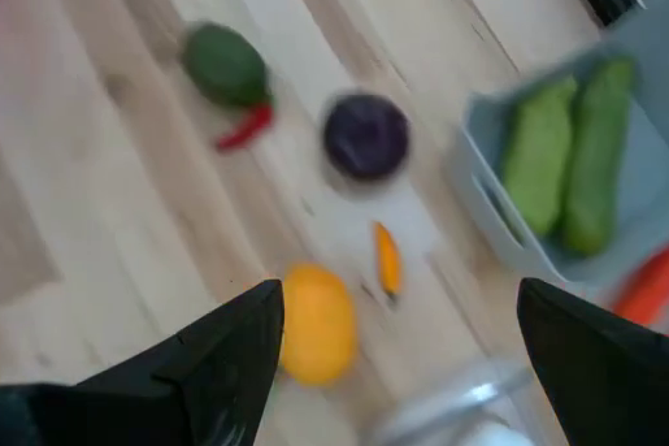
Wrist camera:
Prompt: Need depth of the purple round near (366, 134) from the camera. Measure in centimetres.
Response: roughly 28.2 cm

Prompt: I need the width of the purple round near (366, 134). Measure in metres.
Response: roughly 0.059 m

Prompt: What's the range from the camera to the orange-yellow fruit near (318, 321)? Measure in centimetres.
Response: roughly 26.2 cm

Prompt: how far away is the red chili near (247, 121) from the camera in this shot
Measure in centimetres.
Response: roughly 33.1 cm

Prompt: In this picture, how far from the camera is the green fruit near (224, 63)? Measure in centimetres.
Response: roughly 29.6 cm

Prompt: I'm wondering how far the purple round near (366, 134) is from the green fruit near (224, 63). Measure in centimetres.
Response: roughly 11.5 cm

